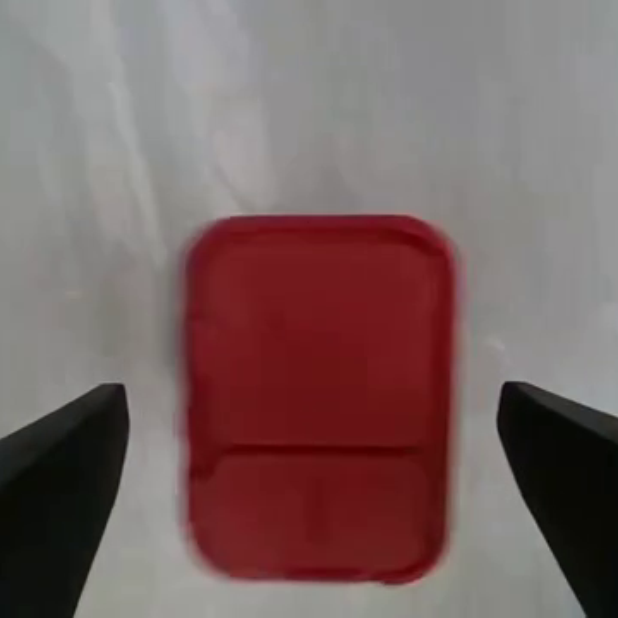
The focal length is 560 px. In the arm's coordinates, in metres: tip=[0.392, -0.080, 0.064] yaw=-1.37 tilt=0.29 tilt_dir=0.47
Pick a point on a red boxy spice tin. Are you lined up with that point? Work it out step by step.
Red boxy spice tin: pixel (321, 395)
Going straight down, the gripper lands at: (319, 405)
Offset right in the picture: about 0.001 m
Offset up in the picture: about 0.003 m
Picture right, in the arm's axes = (cos(yaw), sin(yaw)) = (cos(-1.37), sin(-1.37)) = (0.199, -0.980)
Picture up, in the arm's axes = (-sin(yaw), cos(yaw)) = (0.980, 0.199)
Move = offset right * picture right + offset up * picture up = 0.001 * (0.199, -0.980) + 0.003 * (0.980, 0.199) = (0.003, 0.000) m
New position = tip + move = (0.392, -0.080) + (0.003, 0.000) = (0.395, -0.080) m
Length of the move = sqrt(0.003^2 + 0.000^2) = 0.003 m
Lined up (within 0.02 m)? 0.003 < 0.02, so yes
